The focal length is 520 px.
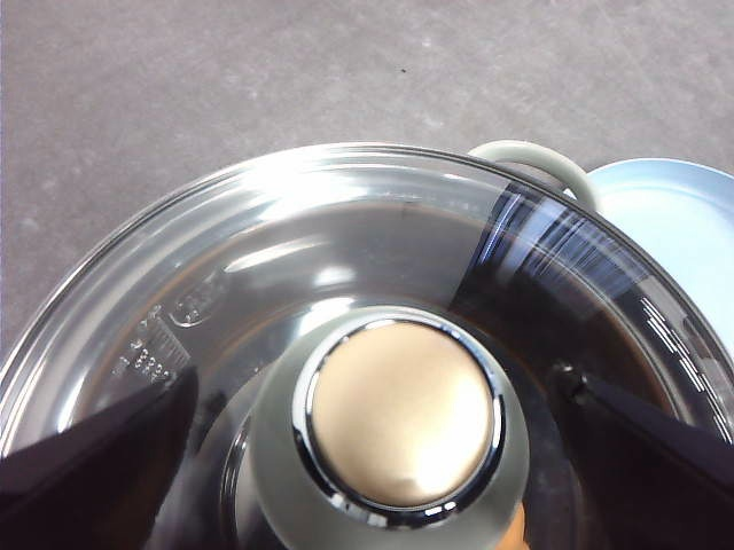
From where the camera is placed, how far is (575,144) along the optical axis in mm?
403

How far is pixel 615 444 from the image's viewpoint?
104 millimetres

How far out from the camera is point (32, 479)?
0.080 metres

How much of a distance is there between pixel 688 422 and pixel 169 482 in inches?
6.67

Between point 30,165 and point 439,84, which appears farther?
point 439,84

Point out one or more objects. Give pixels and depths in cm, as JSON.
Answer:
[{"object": "knob", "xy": [401, 419], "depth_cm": 11.2}]

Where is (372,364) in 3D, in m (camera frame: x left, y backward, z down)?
(0.001, -0.118, 0.020)

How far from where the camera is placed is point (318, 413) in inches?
4.43

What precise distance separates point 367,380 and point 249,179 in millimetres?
118

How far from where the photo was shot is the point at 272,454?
0.129 meters

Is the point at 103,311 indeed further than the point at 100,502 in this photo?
Yes

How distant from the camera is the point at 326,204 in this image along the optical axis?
0.214 meters

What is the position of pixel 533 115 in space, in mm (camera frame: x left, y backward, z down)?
(-126, -415, -128)

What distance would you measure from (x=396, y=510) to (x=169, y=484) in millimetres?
51

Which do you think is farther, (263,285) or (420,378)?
(263,285)

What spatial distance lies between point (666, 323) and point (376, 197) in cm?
12.1

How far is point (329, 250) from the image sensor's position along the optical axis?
221 millimetres

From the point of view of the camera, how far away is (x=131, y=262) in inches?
7.20
